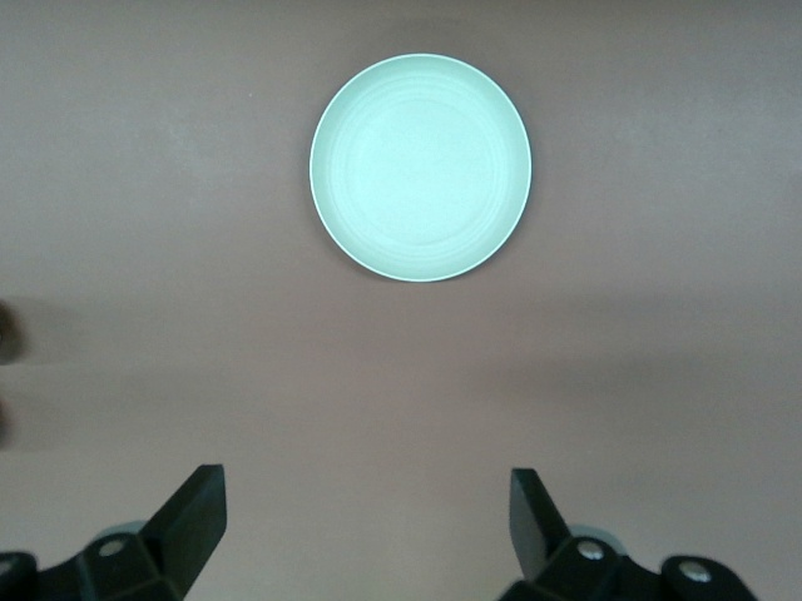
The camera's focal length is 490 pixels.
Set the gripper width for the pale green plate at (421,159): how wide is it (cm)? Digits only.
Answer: 22.7
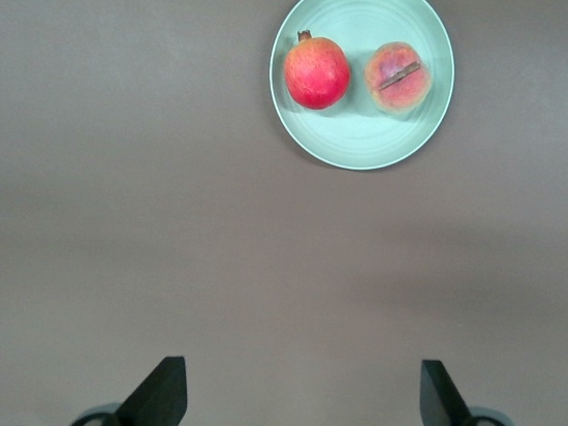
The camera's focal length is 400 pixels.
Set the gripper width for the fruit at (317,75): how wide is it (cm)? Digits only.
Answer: 7.7
